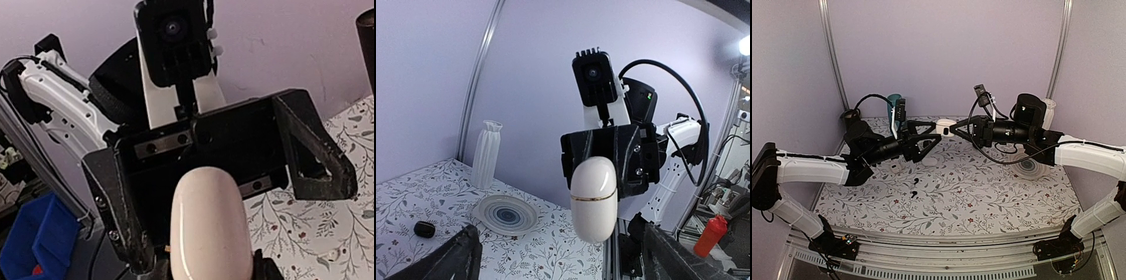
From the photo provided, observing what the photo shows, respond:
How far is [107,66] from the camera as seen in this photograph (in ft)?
0.855

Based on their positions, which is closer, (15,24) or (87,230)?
(15,24)

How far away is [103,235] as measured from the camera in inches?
31.13

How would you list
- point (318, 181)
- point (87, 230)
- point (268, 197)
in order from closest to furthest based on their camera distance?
point (318, 181) < point (268, 197) < point (87, 230)

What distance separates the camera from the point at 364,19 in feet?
1.578

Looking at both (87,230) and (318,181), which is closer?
(318,181)

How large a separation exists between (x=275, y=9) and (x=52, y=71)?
18.17 inches

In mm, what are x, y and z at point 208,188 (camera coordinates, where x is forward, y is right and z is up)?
(99, 6, -14)

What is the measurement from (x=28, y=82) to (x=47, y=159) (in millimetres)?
417

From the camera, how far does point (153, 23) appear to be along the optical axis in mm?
168

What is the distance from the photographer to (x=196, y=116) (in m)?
0.205

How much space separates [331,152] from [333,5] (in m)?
0.632

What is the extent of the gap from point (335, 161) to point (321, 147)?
0.012 m

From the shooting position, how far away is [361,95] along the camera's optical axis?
0.746 meters

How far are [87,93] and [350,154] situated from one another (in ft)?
1.518

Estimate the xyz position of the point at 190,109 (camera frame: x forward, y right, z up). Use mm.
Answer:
(210, 2, 18)

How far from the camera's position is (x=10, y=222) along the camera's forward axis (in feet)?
4.379

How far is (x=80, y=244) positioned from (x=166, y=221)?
70.0 centimetres

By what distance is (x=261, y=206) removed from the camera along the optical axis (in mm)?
608

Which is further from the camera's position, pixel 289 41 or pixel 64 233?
pixel 64 233

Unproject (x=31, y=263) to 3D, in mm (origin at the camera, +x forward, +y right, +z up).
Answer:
(799, -404, -329)

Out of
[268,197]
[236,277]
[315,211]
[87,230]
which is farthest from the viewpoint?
[87,230]

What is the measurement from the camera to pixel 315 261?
452 mm
